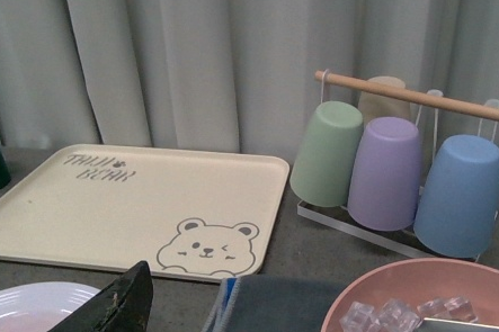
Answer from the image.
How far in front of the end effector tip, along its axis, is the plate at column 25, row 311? It's 22.7 centimeters.
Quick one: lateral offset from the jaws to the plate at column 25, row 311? Maybe 26.4 centimeters to the left.
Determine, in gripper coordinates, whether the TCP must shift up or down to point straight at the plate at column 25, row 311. You'd move down.
